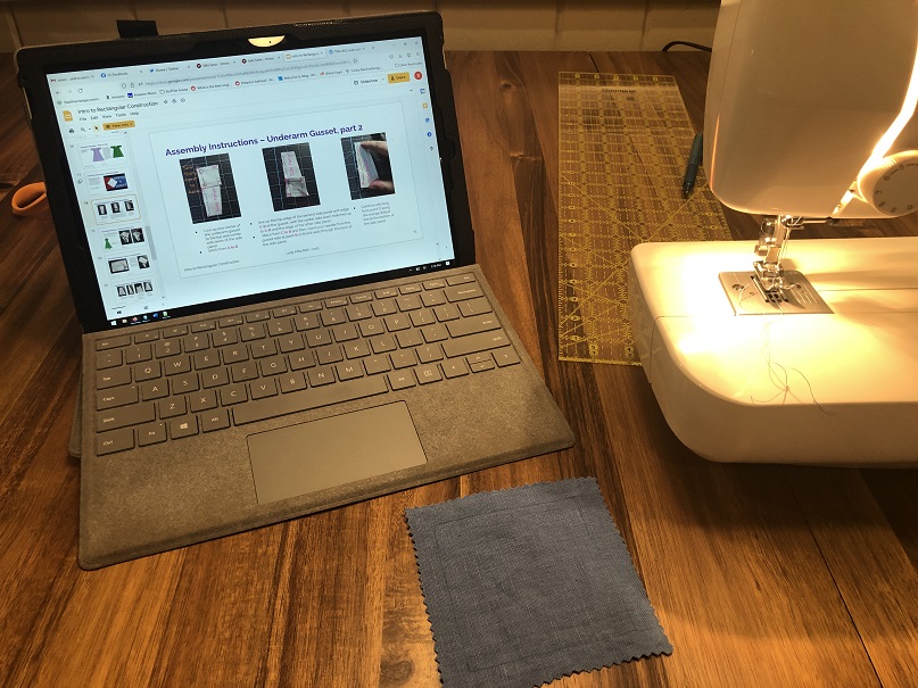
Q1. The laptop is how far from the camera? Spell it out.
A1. Seventy-eight centimetres

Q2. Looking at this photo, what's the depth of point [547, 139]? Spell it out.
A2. One hundred seven centimetres

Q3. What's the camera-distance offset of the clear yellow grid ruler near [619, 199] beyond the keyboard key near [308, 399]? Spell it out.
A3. Twenty-four centimetres

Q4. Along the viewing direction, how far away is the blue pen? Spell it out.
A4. Ninety-nine centimetres

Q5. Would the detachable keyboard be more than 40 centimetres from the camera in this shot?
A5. Yes

